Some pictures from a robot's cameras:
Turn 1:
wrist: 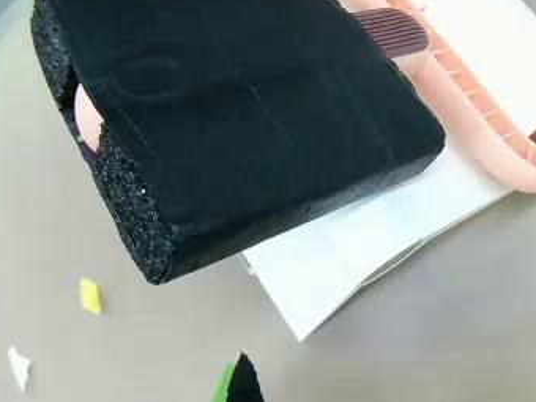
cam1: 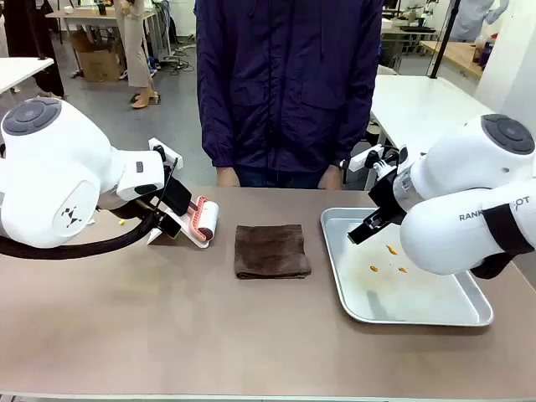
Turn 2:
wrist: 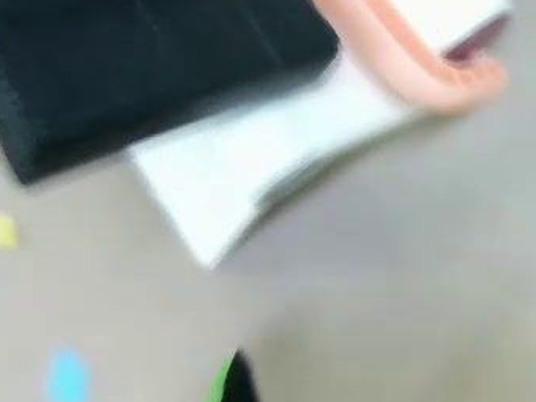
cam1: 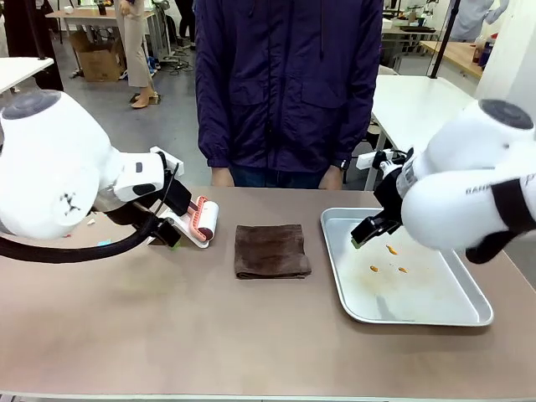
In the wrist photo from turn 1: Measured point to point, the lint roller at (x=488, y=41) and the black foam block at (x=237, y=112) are 0.104 metres apart.
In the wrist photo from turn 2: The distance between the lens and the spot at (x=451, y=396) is 0.222 metres.
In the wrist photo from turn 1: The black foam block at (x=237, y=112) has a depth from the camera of 0.125 metres.
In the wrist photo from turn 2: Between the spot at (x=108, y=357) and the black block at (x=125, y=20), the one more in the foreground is the black block at (x=125, y=20).
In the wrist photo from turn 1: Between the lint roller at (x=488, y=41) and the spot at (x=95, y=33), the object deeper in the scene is the lint roller at (x=488, y=41).
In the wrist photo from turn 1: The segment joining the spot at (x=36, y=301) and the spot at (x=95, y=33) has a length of 0.219 metres.
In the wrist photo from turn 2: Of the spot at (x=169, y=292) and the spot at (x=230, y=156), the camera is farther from the spot at (x=169, y=292).
